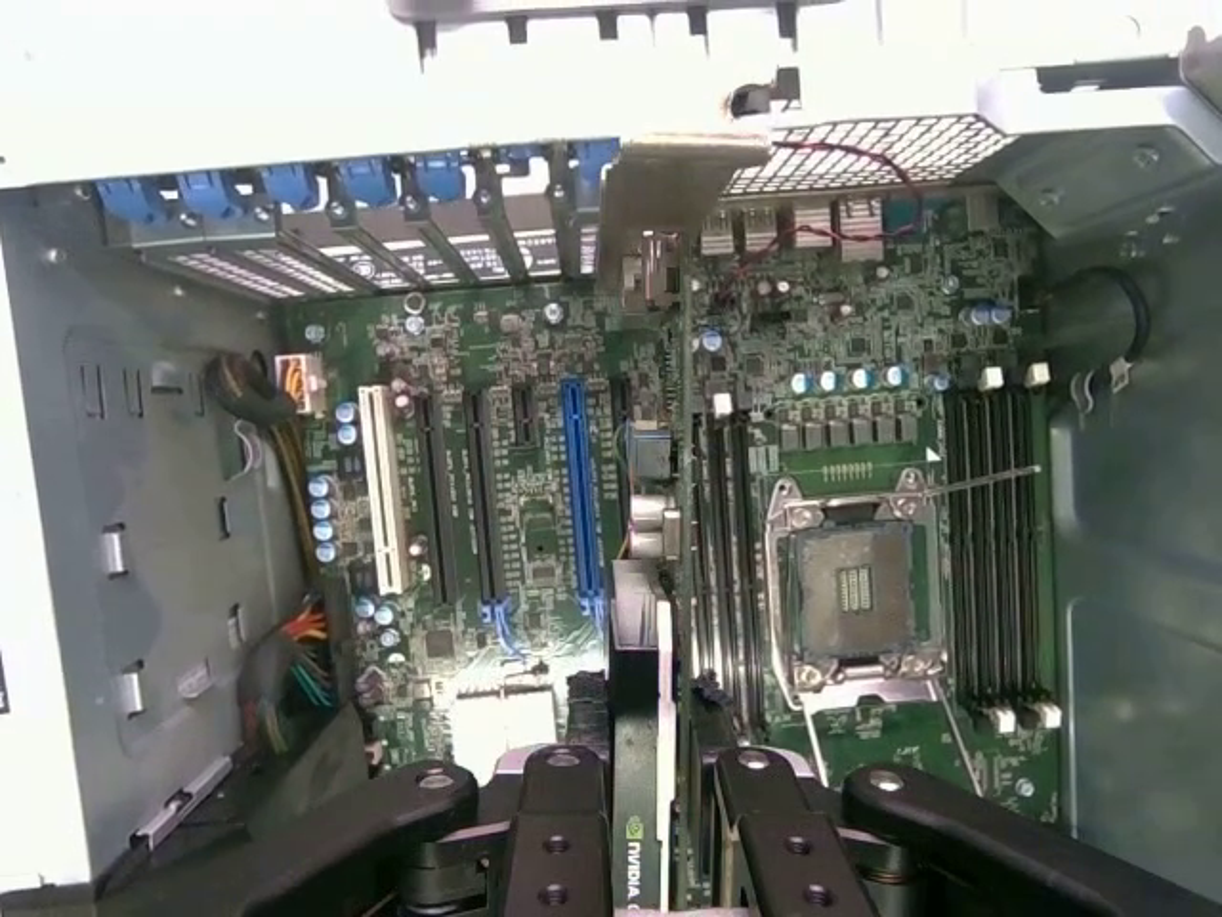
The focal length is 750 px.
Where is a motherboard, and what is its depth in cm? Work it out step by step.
Position in the image: (816, 438)
Edges: (316, 535), (1049, 506)
Size in pixels = √((1049 − 316)² + (535 − 506)²) = 734 px
Real size ≈ 31.7 cm
Distance from the camera = focal length × real size ÷ size in pixels = 750 × 31.7 ÷ 734 = 32.4 cm
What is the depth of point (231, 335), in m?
0.276
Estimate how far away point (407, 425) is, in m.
0.316
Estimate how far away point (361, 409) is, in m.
0.306
